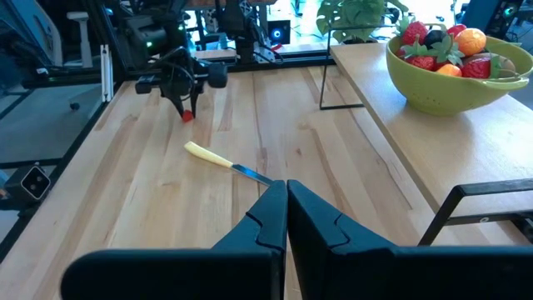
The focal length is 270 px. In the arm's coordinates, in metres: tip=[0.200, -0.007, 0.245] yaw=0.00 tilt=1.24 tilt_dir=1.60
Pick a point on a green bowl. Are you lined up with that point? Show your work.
Green bowl: at (443, 95)
Going straight down, the gripper lands: below the image
Offset right in the image ≈ 0.175 m
Offset up in the image ≈ 0.184 m
Image right, in the arm's axes = (cos(yaw), sin(yaw)) = (cos(0.00), sin(0.00)) = (1.000, 0.000)
Image up, in the arm's axes = (-sin(yaw), cos(yaw)) = (0.000, 1.000)
Move = offset right × image right + offset up × image up = 0.175 × (1.000, 0.000) + 0.184 × (0.000, 1.000) = (0.175, 0.184) m
Target = tip + move = (0.200, -0.007) + (0.175, 0.184) = (0.375, 0.177) m
Distance to move = √(0.175² + 0.184²) = 0.254 m
Lined up (within 0.02 m)? 0.254 ≥ 0.02, so no
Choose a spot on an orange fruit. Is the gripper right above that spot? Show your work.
Orange fruit: at (470, 38)
Going straight down, the gripper lands: below the image
Offset right in the image ≈ 0.212 m
Offset up in the image ≈ 0.227 m
Image right, in the arm's axes = (cos(yaw), sin(yaw)) = (cos(0.00), sin(0.00)) = (1.000, 0.000)
Image up, in the arm's axes = (-sin(yaw), cos(yaw)) = (0.000, 1.000)
Move = offset right × image right + offset up × image up = 0.212 × (1.000, 0.000) + 0.227 × (0.000, 1.000) = (0.212, 0.227) m
Target = tip + move = (0.200, -0.007) + (0.212, 0.227) = (0.412, 0.220) m
Distance to move = √(0.212² + 0.227²) = 0.311 m
Lined up (within 0.02 m)? 0.311 ≥ 0.02, so no
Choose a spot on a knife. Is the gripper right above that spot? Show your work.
Knife: at (202, 153)
Going straight down, the gripper lands: below the image
Offset right in the image ≈ -0.147 m
Offset up in the image ≈ 0.315 m
Image right, in the arm's axes = (cos(yaw), sin(yaw)) = (cos(0.00), sin(0.00)) = (1.000, 0.000)
Image up, in the arm's axes = (-sin(yaw), cos(yaw)) = (0.000, 1.000)
Move = offset right × image right + offset up × image up = -0.147 × (1.000, 0.000) + 0.315 × (0.000, 1.000) = (-0.147, 0.315) m
Target = tip + move = (0.200, -0.007) + (-0.147, 0.315) = (0.053, 0.308) m
Distance to move = √((-0.147)² + 0.315²) = 0.348 m
Lined up (within 0.02 m)? 0.348 ≥ 0.02, so no
